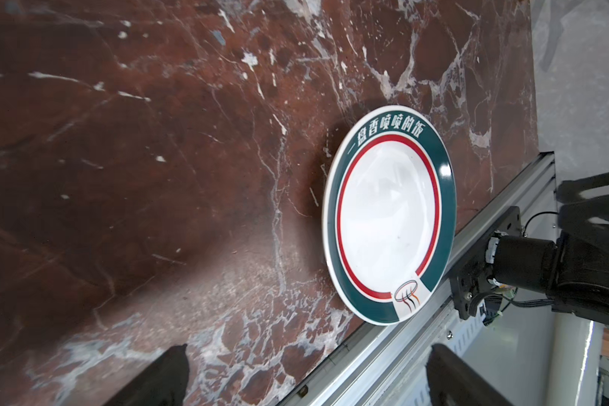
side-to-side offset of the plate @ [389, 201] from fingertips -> right: 3.1 inches
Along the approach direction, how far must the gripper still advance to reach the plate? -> about 6.3 inches
